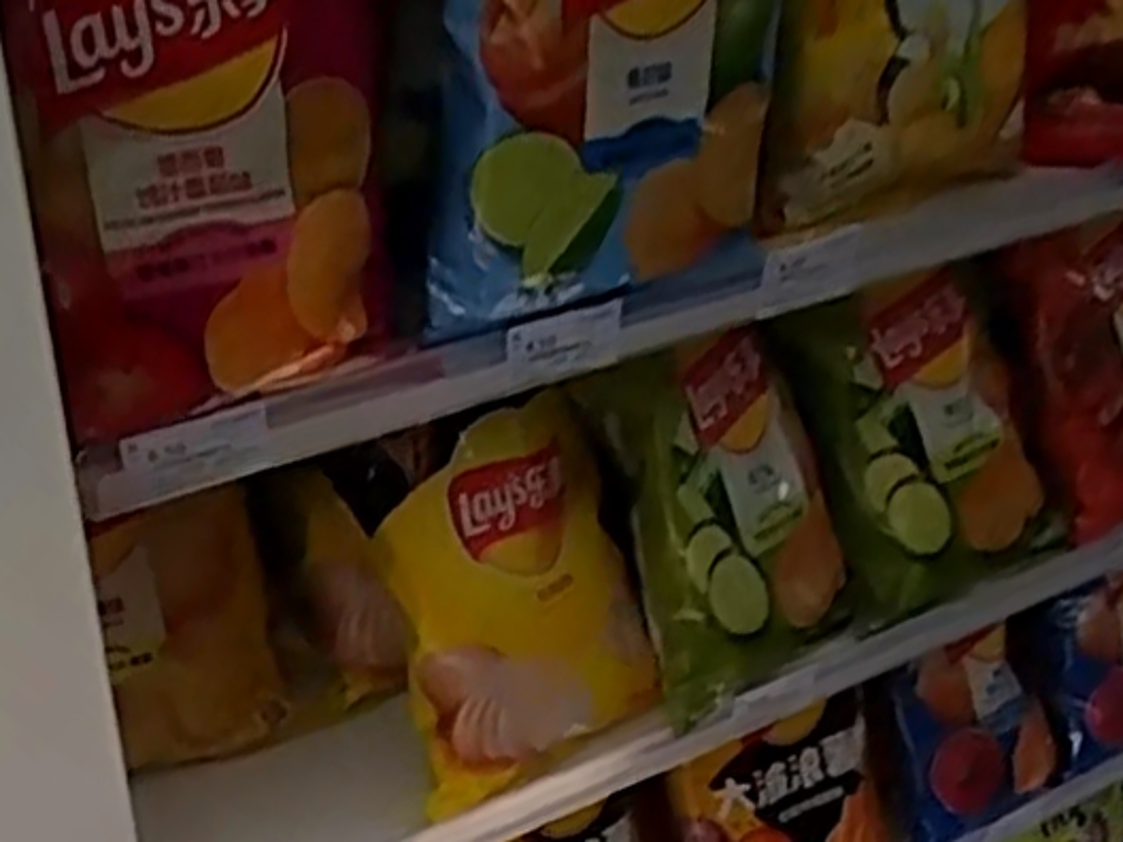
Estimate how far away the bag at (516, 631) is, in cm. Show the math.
Opposite edges: (459, 434), (557, 758)
Real size ≈ 15.6 cm
Size in pixels = √((557 − 459)² + (758 − 434)²) = 338 px
Focal length ≈ 1370 px
Depth = focal length × real size ÷ size in pixels = 1370 × 15.6 ÷ 338 = 63.2 cm
